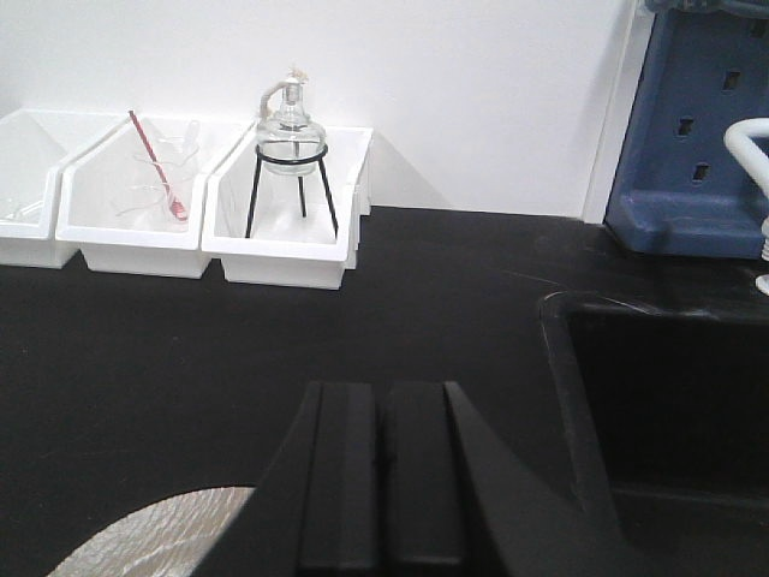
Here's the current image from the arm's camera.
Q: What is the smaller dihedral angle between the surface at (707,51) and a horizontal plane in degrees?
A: 88 degrees.
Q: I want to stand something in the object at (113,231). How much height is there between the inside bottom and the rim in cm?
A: 10.3 cm.
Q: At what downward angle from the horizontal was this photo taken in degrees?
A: 35 degrees.
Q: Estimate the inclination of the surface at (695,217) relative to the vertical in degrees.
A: 87 degrees.
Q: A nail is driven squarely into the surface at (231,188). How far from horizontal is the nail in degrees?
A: 7 degrees.
